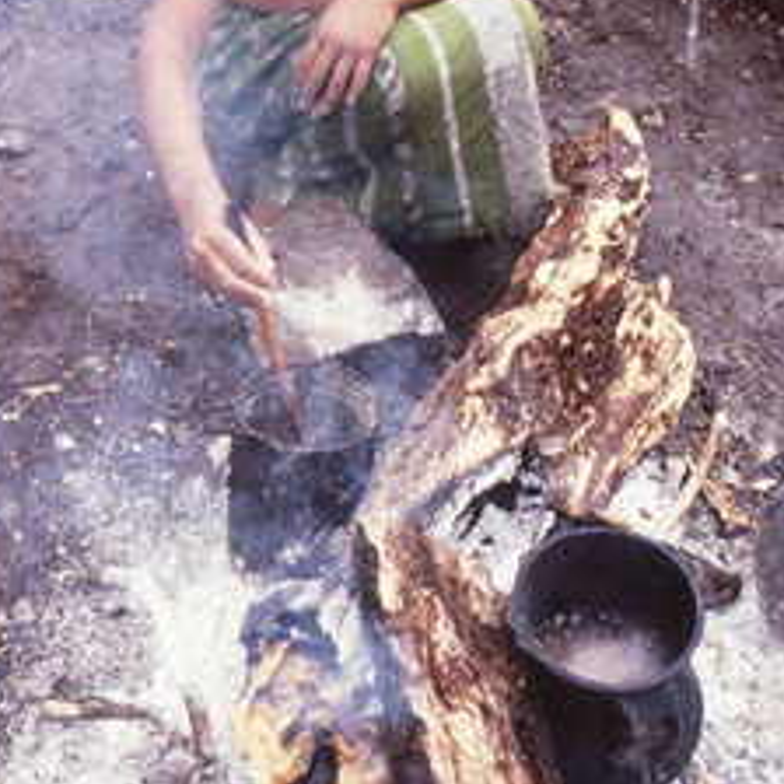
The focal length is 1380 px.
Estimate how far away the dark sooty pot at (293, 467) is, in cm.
249.2
